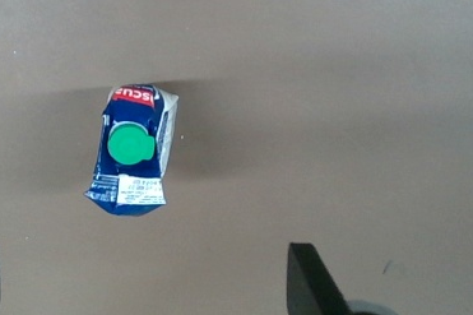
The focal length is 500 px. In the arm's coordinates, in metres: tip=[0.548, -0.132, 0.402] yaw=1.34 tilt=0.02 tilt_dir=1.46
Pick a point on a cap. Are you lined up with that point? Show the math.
Cap: at (131, 144)
Spot straight below the gripper: (154, 141)
Error right in the image ~ -0.018 m
Error up in the image ~ -0.002 m
Image right, in the arm's axes = (cos(yaw), sin(yaw)) = (cos(1.34), sin(1.34)) = (0.229, 0.973)
Image up, in the arm's axes = (-sin(yaw), cos(yaw)) = (-0.973, 0.229)
Move = error right * image right + error up * image up = -0.018 * (0.229, 0.973) + (-0.002) * (-0.973, 0.229) = (-0.002, -0.018) m
Target = tip + move = (0.548, -0.132) + (-0.002, -0.018) = (0.546, -0.150) m
Length of the move = sqrt((-0.002)**2 + (-0.018)**2) = 0.018 m
Lined up (within 0.02 m)? 0.018 < 0.02, so yes
